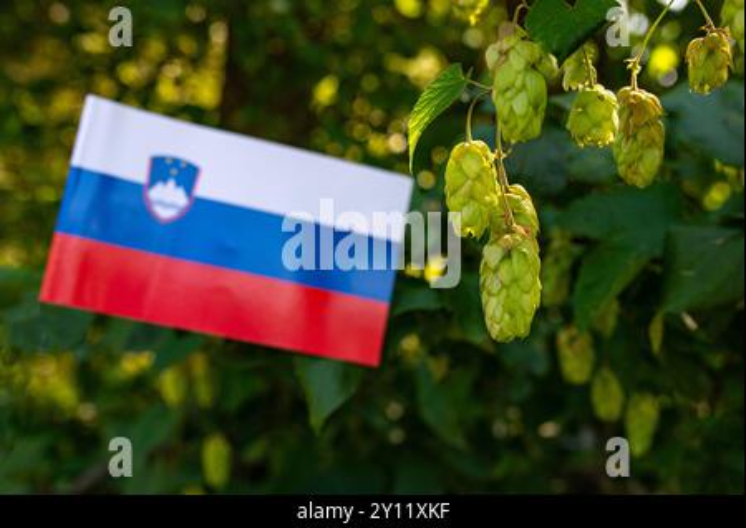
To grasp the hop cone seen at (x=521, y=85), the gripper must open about 0.024 meters.
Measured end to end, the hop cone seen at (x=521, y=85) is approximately 0.043 meters.
